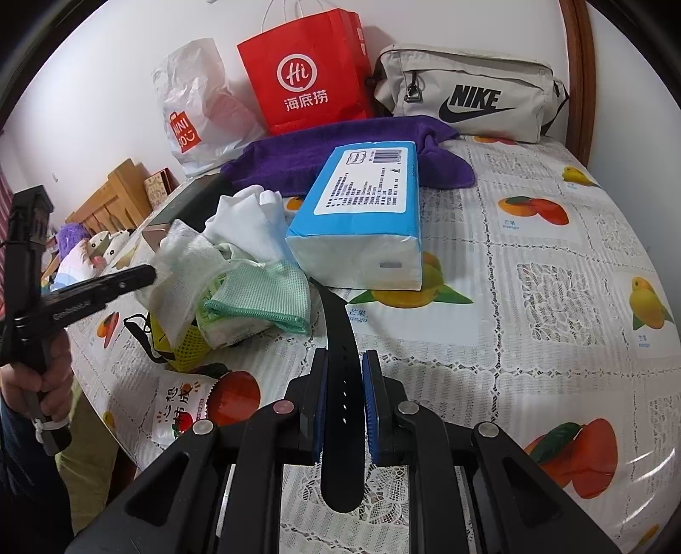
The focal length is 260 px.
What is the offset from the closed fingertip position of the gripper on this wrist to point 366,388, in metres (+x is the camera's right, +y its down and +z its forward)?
(0.006, 0.000, -0.035)

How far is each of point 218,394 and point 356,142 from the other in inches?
16.74

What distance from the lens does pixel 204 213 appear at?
0.280m

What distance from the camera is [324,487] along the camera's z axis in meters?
0.073

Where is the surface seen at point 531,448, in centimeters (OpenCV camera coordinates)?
(10.5, 8.9, 9.9)

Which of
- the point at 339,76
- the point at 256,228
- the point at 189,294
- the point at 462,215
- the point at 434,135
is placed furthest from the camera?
the point at 339,76

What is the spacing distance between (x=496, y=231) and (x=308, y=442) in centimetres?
23.0

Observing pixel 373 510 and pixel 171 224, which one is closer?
pixel 373 510

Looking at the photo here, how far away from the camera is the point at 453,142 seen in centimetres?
36.0

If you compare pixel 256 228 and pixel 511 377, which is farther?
pixel 256 228

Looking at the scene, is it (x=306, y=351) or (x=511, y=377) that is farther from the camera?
(x=306, y=351)

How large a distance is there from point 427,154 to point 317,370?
0.261 metres

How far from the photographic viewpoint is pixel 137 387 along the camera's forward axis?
176 millimetres

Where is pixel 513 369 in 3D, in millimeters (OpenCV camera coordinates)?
(103, 49, 132)

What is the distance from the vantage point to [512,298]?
16.3 centimetres

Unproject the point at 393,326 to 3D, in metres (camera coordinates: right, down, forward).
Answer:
(0.031, 0.025, 0.172)

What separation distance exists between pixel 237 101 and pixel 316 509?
678 mm

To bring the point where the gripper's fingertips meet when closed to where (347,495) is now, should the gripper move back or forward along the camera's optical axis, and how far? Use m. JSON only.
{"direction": "back", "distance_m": 0.057}

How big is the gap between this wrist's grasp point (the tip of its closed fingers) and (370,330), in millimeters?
48

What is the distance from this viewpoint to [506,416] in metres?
0.117

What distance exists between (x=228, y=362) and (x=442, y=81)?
50.1 cm

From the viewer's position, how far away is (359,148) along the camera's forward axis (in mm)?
238

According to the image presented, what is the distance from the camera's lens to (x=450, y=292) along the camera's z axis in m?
0.181

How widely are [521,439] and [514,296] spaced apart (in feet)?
0.333

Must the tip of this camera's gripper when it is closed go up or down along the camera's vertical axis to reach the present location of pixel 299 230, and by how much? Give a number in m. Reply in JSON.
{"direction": "up", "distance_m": 0.076}

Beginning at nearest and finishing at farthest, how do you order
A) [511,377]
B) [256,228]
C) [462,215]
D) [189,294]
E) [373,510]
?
[373,510] < [511,377] < [189,294] < [256,228] < [462,215]

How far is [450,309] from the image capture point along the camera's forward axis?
0.561 ft
